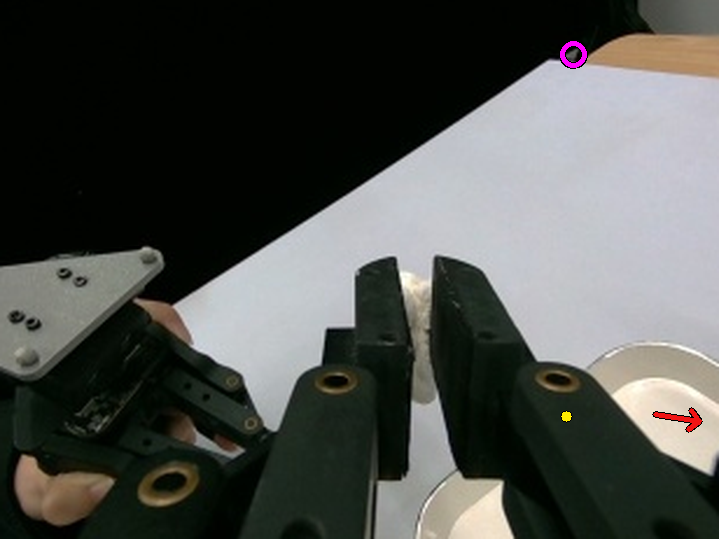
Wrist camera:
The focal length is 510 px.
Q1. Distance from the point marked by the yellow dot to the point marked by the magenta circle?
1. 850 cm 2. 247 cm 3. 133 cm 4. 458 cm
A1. 3

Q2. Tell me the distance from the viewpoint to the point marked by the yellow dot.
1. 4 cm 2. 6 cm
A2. 2

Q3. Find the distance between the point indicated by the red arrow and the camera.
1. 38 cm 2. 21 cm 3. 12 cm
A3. 2

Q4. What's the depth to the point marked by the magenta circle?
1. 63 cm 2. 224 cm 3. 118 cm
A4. 3

